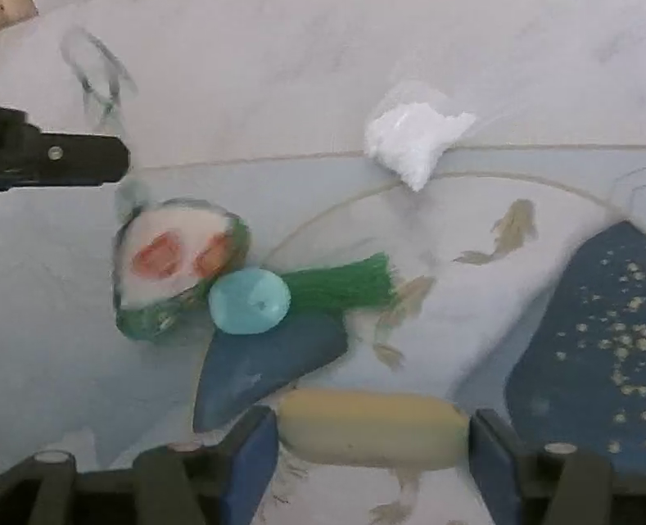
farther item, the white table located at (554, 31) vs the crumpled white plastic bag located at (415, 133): the white table
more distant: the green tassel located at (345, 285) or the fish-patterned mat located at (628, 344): the green tassel
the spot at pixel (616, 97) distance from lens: 33.4 cm
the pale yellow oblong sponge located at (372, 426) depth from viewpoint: 13.6 cm
